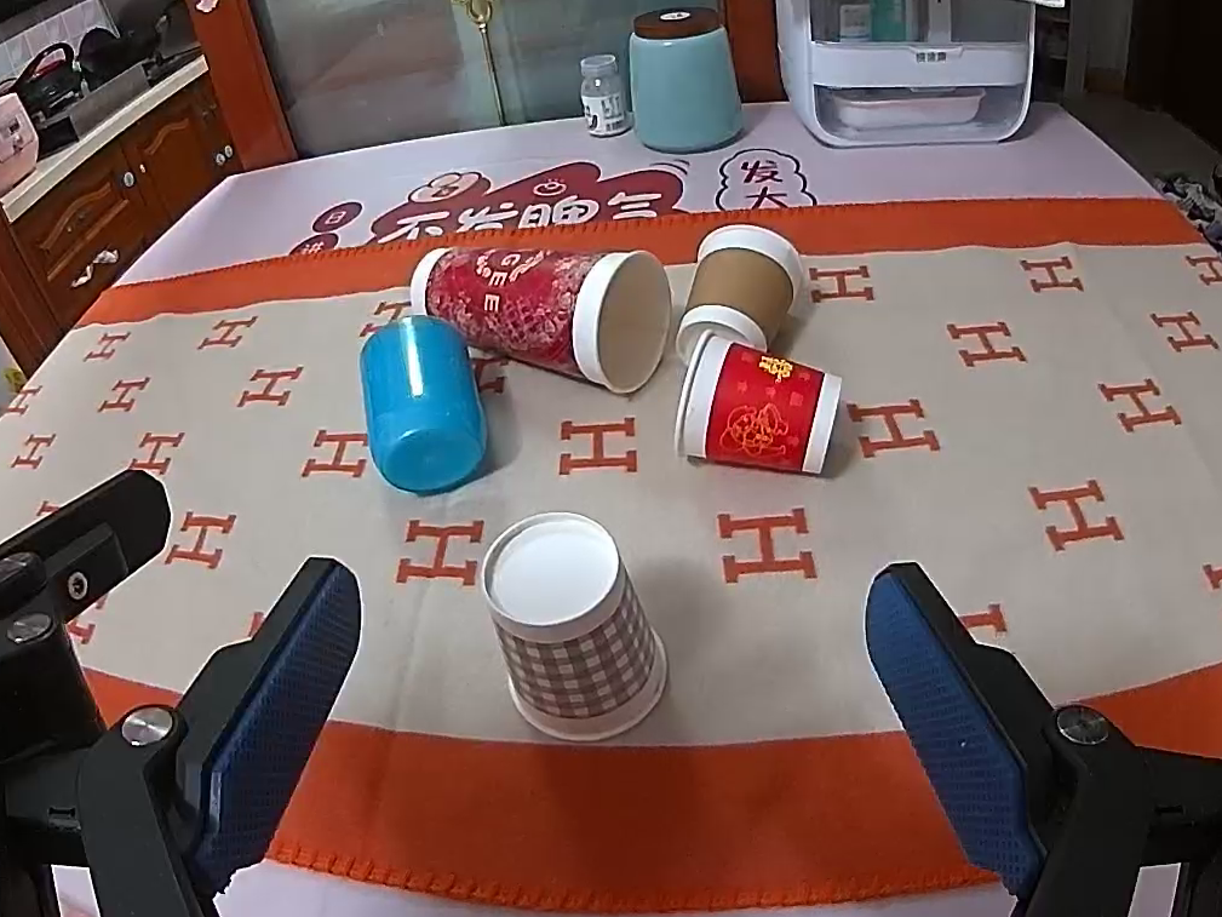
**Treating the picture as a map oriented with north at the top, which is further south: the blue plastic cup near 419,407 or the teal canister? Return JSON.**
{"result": "the blue plastic cup"}

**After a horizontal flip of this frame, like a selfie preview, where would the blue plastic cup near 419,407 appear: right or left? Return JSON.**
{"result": "right"}

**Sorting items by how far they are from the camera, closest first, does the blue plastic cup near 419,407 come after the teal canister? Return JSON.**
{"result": "no"}

